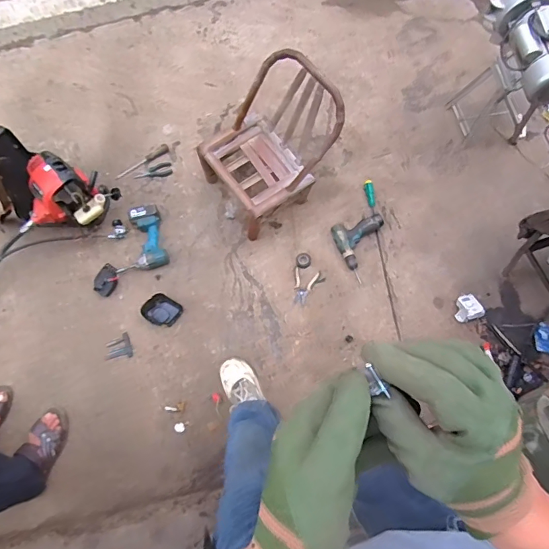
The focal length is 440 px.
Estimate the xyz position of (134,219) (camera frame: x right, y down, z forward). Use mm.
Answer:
(-515, -203, 1608)

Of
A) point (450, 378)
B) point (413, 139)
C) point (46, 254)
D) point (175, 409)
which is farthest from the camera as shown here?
point (413, 139)

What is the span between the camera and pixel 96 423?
142.1cm

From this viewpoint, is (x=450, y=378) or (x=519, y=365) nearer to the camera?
(x=450, y=378)

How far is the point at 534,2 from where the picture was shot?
142.4 cm

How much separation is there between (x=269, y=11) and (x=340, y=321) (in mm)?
1492

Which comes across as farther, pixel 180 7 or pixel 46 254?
pixel 180 7

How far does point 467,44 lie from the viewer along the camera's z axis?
2.014 metres

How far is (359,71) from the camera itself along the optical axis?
1960 mm

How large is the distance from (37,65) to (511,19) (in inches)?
74.37

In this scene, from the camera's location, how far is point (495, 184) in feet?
5.650

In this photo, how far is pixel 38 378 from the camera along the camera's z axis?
149.4cm

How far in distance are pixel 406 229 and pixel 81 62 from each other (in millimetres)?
1581

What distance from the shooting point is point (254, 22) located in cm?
202.3

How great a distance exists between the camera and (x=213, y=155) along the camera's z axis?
1554mm

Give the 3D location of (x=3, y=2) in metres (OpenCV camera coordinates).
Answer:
(-1.221, -1.227, 1.970)

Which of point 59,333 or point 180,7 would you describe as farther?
point 180,7

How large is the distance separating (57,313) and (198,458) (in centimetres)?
72.4

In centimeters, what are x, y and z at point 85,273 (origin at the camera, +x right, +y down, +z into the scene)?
(-71.1, -0.4, 164.7)

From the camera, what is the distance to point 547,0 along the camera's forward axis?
1.413 meters

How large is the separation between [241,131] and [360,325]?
32.87 inches

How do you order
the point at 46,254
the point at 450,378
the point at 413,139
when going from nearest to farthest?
the point at 450,378 → the point at 46,254 → the point at 413,139

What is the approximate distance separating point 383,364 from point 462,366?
5.2 centimetres
